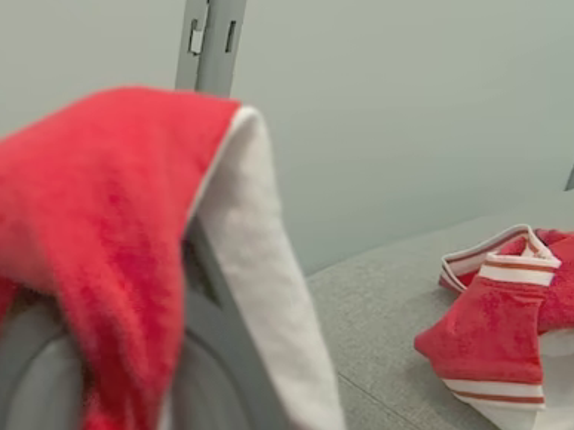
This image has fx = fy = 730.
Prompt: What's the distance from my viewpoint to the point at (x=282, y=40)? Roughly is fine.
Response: Its depth is about 81 cm.

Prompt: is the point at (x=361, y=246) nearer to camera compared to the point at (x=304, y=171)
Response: No.

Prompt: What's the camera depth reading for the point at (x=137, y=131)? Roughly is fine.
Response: 8 cm, roughly.

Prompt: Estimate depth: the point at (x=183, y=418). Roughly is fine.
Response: About 7 cm from the camera.

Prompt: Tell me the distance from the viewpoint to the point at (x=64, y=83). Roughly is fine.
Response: Roughly 63 cm.

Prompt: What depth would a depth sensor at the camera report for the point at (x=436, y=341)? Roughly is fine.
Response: 49 cm or so.

